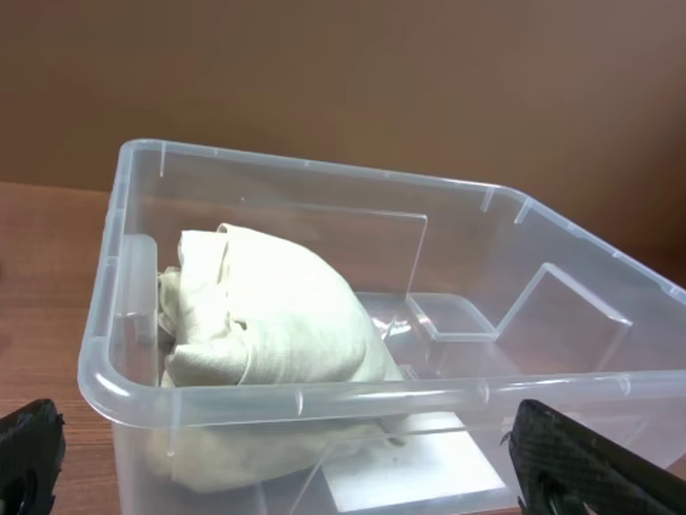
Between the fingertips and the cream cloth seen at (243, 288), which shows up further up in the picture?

the cream cloth seen at (243, 288)

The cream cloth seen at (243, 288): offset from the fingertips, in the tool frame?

left: 1.2 in, down: 3.3 in and forward: 8.0 in

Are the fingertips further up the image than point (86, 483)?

yes

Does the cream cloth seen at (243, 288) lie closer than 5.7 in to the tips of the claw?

no

